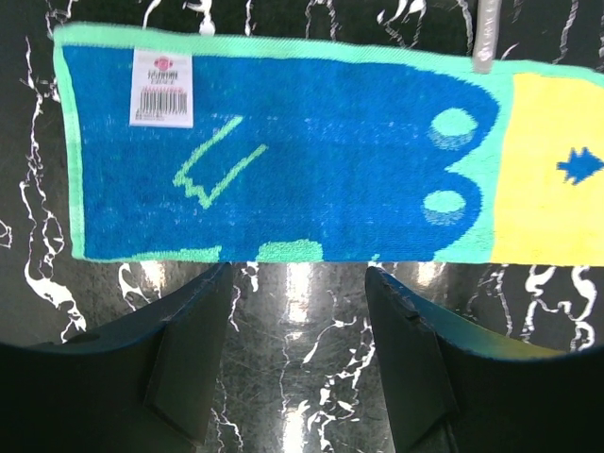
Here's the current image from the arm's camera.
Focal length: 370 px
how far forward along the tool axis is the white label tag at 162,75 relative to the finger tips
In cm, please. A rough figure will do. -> Around 12 centimetres.
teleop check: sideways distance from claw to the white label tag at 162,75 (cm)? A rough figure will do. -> 8 centimetres to the left.
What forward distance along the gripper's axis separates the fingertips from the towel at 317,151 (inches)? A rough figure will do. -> Around 4 inches.
